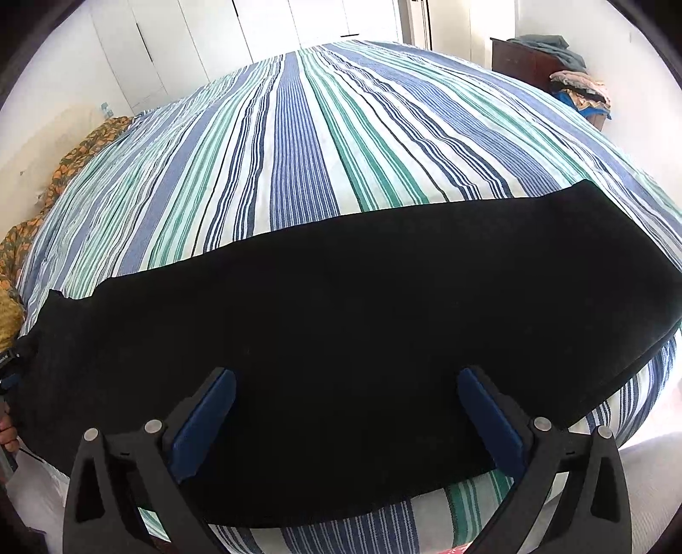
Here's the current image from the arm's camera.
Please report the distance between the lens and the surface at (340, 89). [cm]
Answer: That's 34.8 cm.
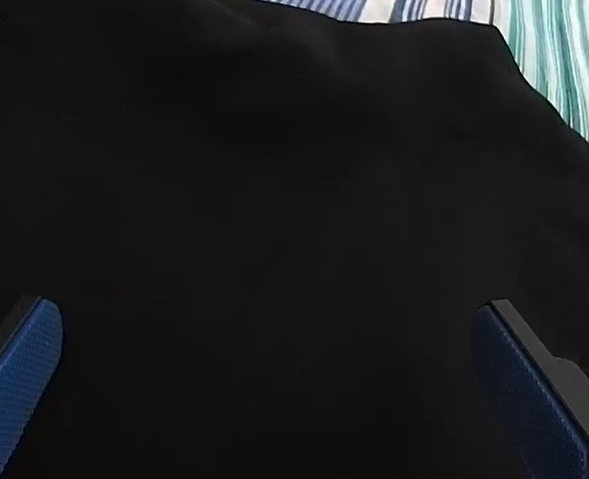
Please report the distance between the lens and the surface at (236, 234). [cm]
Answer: That's 15.7 cm.
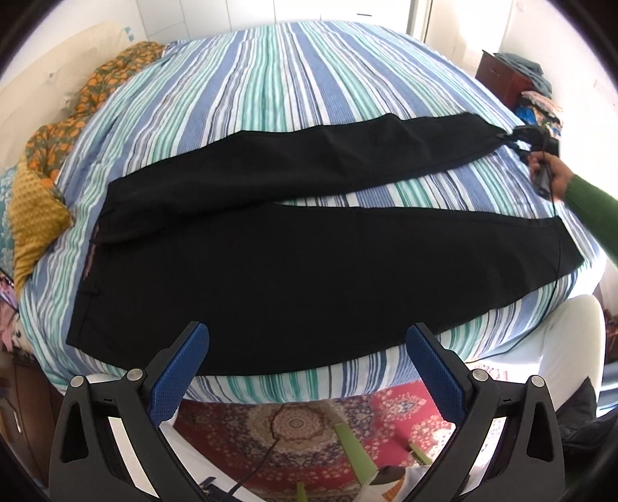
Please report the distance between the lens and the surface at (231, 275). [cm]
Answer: That's 27.5 cm.
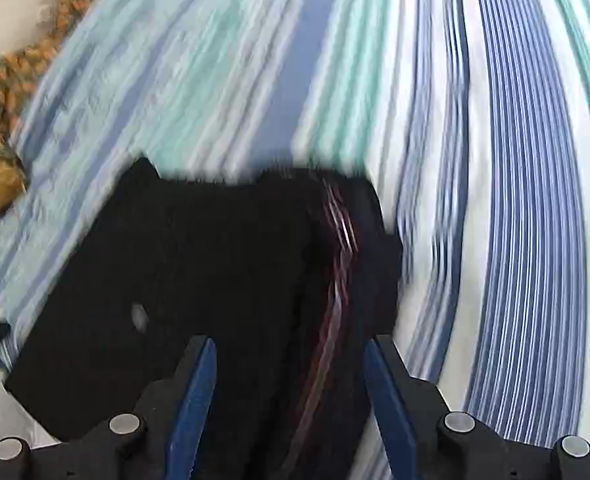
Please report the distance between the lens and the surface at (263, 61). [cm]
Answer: That's 40.0 cm.
